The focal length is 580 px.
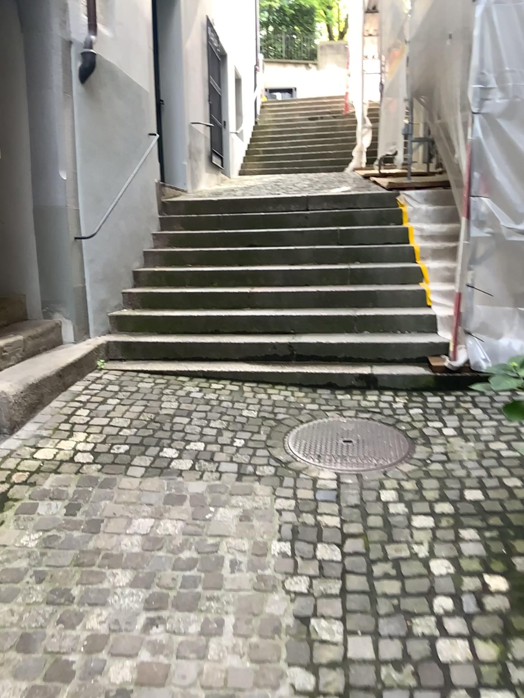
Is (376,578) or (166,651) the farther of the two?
(376,578)

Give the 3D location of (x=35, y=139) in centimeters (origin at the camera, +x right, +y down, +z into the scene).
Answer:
(-167, -150, 429)

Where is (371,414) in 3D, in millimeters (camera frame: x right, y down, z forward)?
(703, 467, 3703)

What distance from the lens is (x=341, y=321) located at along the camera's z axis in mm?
4754

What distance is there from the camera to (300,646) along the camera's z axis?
1890mm

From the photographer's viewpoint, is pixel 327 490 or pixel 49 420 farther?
pixel 49 420

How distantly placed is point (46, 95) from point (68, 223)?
917 mm

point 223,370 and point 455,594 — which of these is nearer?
point 455,594

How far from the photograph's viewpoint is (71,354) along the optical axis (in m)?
4.05

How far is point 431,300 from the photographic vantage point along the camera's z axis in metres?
4.84

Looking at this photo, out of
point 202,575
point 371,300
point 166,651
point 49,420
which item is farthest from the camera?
point 371,300

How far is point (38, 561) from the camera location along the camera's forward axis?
2.31 m

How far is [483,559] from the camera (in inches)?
88.1

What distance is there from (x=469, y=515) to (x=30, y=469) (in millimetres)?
2103

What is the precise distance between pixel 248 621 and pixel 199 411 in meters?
1.79

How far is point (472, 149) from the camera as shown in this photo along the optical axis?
411 centimetres

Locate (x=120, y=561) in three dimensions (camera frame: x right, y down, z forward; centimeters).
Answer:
(-56, 88, 231)

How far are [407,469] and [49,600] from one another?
177 centimetres

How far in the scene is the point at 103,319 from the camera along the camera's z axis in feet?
16.4

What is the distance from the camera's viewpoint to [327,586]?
2152mm

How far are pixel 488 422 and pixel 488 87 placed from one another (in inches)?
88.1

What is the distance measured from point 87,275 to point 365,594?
3.34 m

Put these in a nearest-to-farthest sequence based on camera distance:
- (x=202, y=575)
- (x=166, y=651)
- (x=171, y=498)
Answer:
1. (x=166, y=651)
2. (x=202, y=575)
3. (x=171, y=498)
